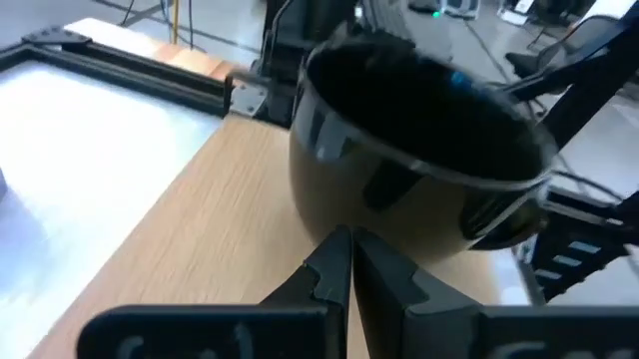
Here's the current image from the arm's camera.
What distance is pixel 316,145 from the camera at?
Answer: 126 millimeters
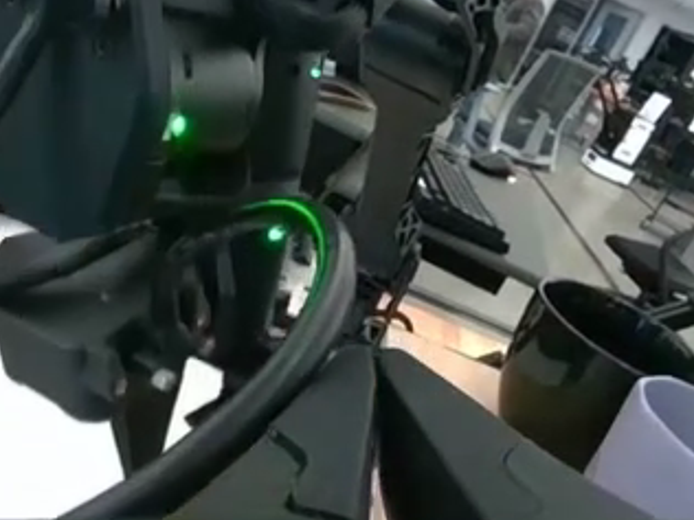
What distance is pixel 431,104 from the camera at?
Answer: 487 millimeters
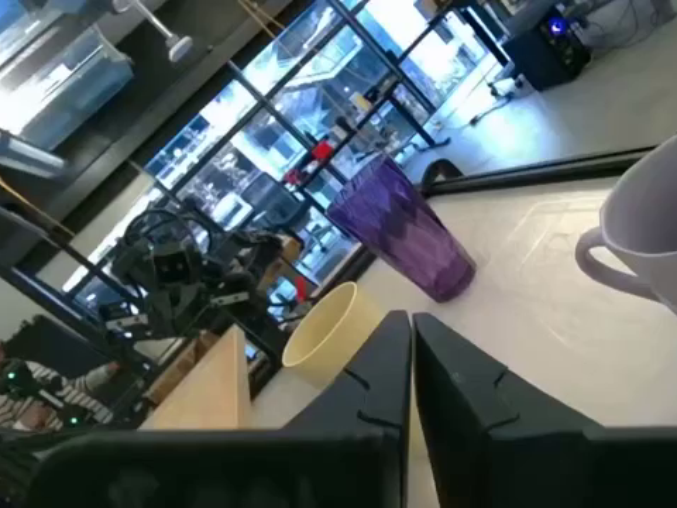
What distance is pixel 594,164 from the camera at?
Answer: 442 millimeters
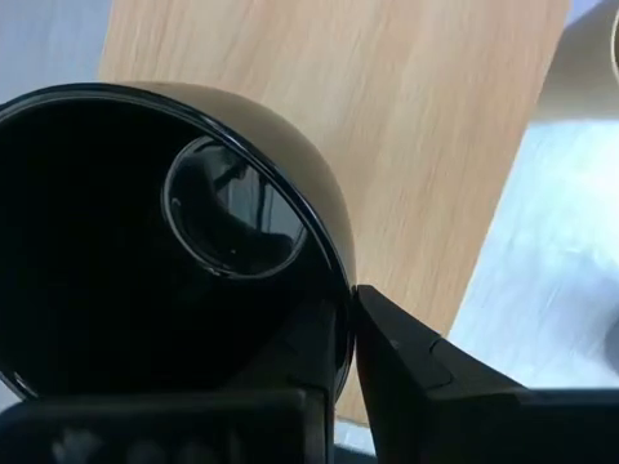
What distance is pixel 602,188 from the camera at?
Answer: 342 millimeters
